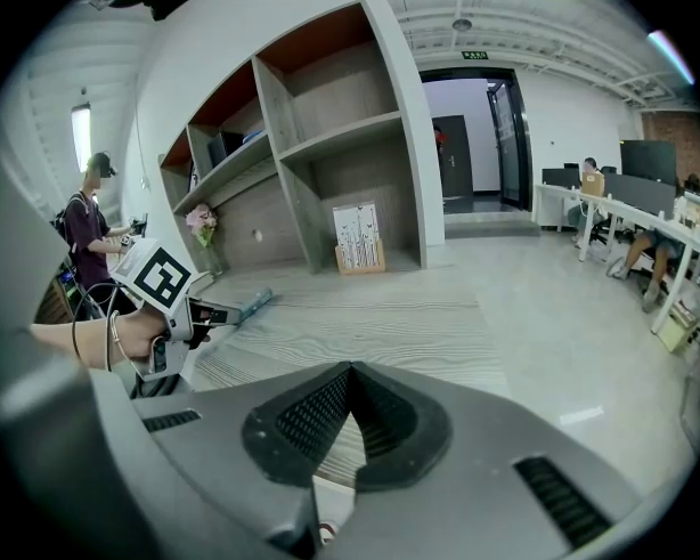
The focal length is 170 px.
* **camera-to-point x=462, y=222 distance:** 92.4 inches.
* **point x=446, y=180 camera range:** 135.7 inches.
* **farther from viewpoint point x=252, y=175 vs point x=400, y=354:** Point x=252, y=175.
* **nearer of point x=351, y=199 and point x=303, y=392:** Point x=303, y=392.
